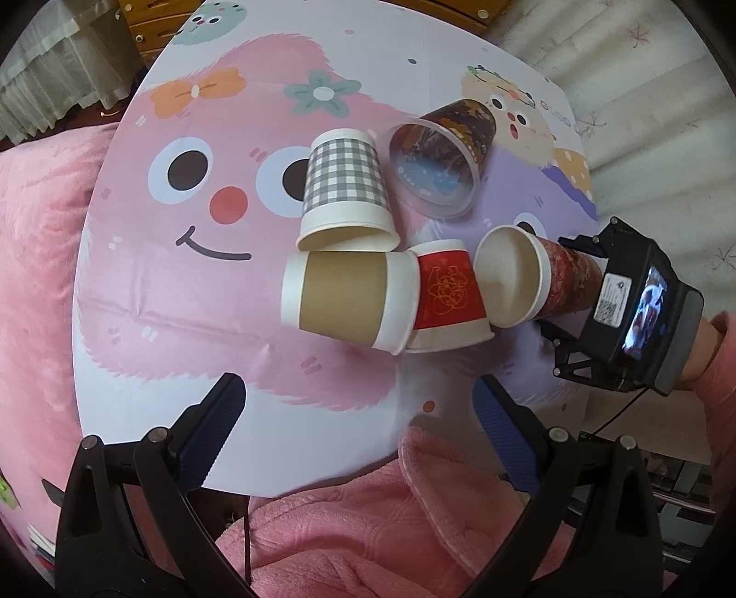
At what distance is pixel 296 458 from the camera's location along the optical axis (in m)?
0.226

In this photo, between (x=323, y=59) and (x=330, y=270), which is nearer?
(x=330, y=270)

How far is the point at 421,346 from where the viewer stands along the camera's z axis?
0.660 feet

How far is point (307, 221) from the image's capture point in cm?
18.2

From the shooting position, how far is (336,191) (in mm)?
176

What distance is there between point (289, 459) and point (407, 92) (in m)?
0.412

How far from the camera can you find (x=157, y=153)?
0.205m

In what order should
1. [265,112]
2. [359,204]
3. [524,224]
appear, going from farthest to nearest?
[524,224]
[265,112]
[359,204]

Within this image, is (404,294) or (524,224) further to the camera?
(524,224)

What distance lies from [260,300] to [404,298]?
0.397 feet

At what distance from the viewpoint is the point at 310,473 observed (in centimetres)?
22.8

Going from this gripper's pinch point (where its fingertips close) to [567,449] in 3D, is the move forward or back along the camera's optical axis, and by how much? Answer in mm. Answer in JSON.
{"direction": "back", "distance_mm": 75}

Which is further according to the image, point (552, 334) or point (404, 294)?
point (552, 334)

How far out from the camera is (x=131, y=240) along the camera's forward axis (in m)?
0.198

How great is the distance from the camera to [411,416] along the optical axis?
0.253m

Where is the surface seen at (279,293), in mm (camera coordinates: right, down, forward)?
(-67, 3, 230)

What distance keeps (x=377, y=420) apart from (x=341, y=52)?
0.414 metres

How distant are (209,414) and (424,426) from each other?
0.757 feet

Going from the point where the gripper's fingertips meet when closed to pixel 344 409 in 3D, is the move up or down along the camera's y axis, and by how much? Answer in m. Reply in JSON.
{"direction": "down", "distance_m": 0.072}

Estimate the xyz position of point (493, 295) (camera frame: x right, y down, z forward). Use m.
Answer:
(0.127, 0.005, 0.248)

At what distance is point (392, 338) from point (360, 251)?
0.064 m

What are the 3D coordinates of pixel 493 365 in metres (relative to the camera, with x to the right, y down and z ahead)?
(0.146, 0.083, 0.277)

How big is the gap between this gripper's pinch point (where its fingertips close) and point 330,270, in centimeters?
7.3

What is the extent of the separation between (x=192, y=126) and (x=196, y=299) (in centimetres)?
17.7

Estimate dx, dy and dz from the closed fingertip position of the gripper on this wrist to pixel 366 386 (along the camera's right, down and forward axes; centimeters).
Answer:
(0.6, 5.2, 11.3)

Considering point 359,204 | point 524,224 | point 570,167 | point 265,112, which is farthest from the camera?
point 570,167

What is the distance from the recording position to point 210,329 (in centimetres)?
21.5
